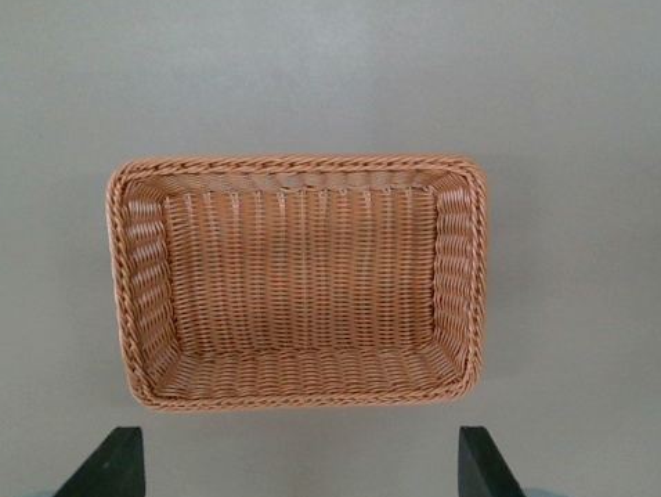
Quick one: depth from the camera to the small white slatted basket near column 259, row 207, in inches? No small white slatted basket visible.
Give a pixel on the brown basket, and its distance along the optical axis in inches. column 296, row 165, 18.7 inches
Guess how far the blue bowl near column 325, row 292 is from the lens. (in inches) No blue bowl in this image.
